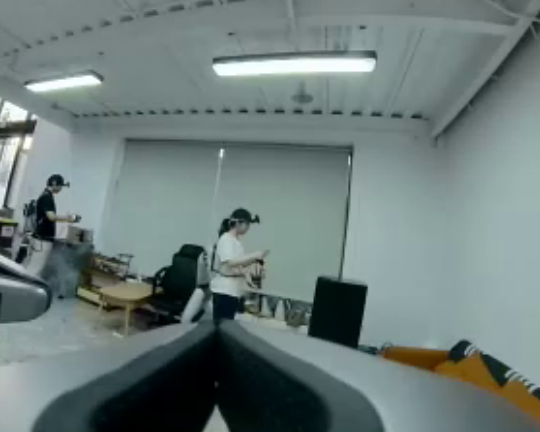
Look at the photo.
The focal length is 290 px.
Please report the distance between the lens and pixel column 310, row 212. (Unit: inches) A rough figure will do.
152 in
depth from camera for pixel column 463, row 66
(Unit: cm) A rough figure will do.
227 cm
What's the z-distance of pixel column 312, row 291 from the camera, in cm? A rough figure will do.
374 cm
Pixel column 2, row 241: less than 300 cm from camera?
no
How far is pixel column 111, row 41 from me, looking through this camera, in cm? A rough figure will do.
200 cm
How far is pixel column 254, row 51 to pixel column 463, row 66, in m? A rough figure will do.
1.93 m
